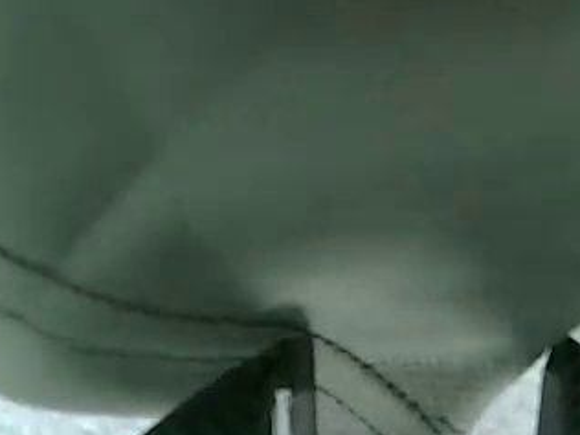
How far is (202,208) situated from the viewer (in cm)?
11.0

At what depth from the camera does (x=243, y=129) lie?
10.6cm

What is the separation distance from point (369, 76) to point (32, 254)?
50 mm

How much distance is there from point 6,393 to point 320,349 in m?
0.048

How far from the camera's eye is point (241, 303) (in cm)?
11.7

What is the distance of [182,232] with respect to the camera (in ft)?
0.367

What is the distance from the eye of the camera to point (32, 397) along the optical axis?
0.128 metres

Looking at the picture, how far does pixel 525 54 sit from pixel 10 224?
69mm

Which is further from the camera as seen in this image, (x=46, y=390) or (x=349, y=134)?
(x=46, y=390)

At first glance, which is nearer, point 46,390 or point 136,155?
point 136,155

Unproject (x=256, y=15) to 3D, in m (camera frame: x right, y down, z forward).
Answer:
(-0.004, -0.024, 0.100)

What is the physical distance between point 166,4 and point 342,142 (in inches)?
1.07

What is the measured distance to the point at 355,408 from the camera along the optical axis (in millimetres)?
127

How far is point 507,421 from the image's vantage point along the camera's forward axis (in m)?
0.134

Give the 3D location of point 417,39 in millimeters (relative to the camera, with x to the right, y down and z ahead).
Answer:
(16, -22, 101)

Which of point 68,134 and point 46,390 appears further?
point 46,390

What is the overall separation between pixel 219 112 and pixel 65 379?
0.048m

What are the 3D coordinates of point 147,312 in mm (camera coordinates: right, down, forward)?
(-20, 13, 117)

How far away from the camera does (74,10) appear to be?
99 mm

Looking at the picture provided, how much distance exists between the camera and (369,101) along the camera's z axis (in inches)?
4.11
